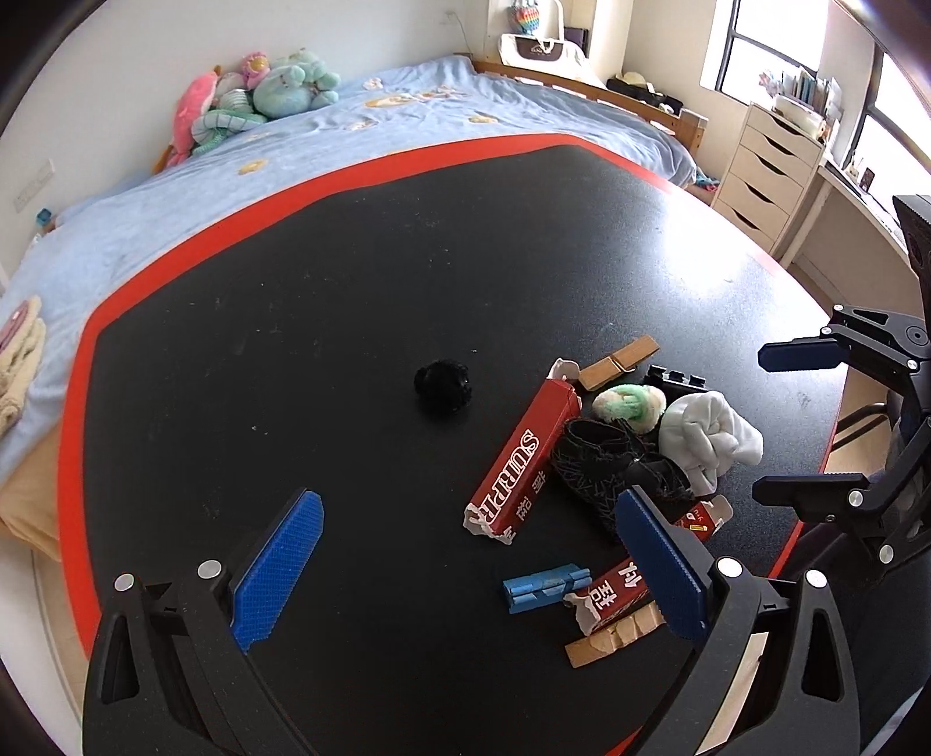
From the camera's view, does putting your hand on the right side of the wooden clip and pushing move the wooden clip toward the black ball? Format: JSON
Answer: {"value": "yes"}
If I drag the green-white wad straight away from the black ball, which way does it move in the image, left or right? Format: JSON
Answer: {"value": "right"}
